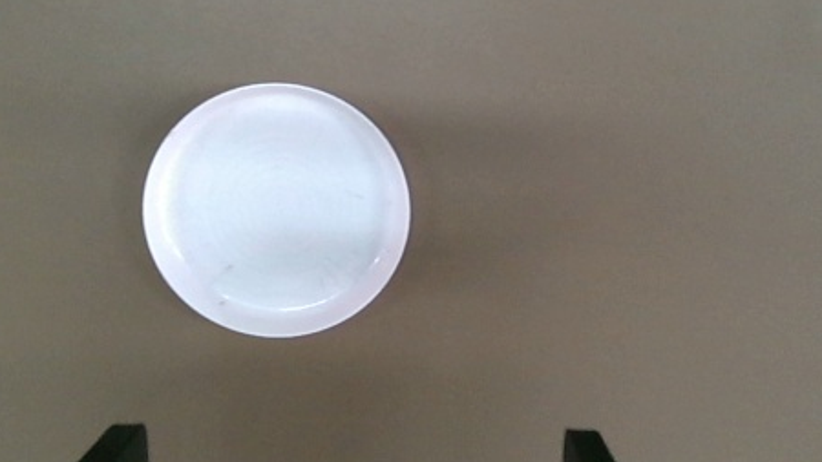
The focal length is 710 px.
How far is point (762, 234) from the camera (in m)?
0.558
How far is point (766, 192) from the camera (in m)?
0.551
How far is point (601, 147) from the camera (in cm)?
52.9
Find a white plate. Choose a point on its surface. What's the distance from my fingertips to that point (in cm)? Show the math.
Where the fingertips would meet: at (361, 446), depth ≈ 16.4 cm
White plate: at (276, 190), depth ≈ 50.9 cm
Forward = object depth - fingertip depth = 50.9 - 16.4 = 34.5 cm
Right of the fingertips ≈ -8.4 cm
Down from the fingertips ≈ -5.9 cm
Straight-line distance = sqrt(forward^2 + right^2 + down^2) = sqrt(34.5^2 + (-8.4)^2 + (-5.9)^2) = 36.0 cm
